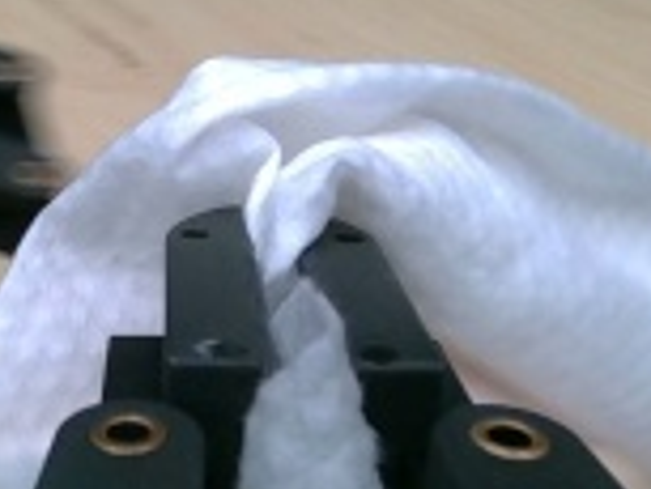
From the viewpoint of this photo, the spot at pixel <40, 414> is 0.105 meters away.
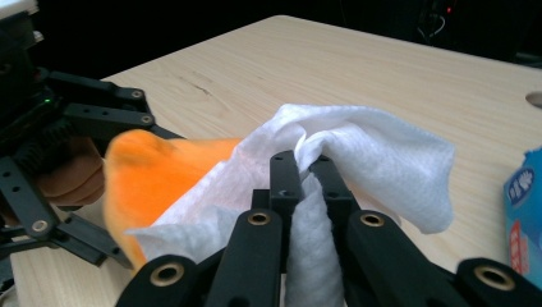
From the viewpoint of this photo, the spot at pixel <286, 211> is 0.076 meters away.
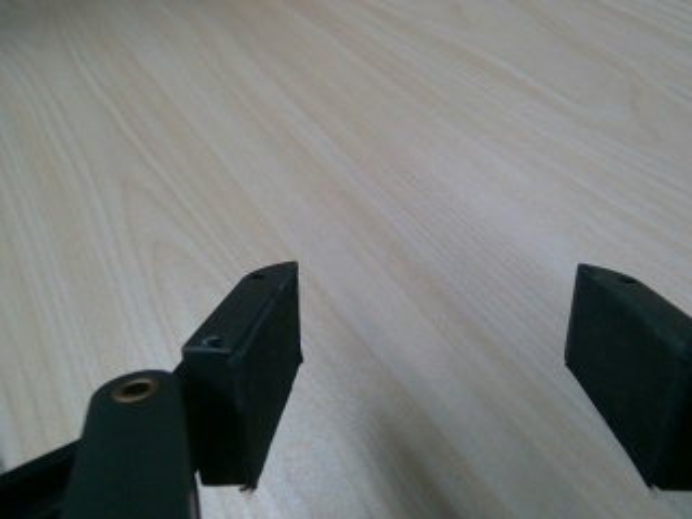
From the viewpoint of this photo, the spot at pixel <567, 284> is 0.138 meters away.
